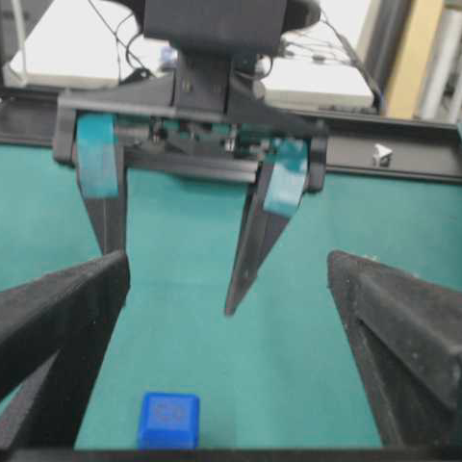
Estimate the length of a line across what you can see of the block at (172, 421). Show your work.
Physical size ≈ 3.8 cm
Endpoints: (140, 421), (198, 421)
Apparent size = 198 - 140 = 58 px
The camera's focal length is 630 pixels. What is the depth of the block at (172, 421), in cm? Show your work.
Distance from the camera = focal length * physical size / apparent size = 630 * 3.8 / 58 = 41.3 cm
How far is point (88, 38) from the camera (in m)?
1.12
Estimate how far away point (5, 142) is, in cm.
75.0
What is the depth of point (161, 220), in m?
0.67
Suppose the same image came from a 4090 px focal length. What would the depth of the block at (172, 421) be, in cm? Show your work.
Distance from the camera = focal length * physical size / apparent size = 4090 * 3.8 / 58 = 268.0 cm
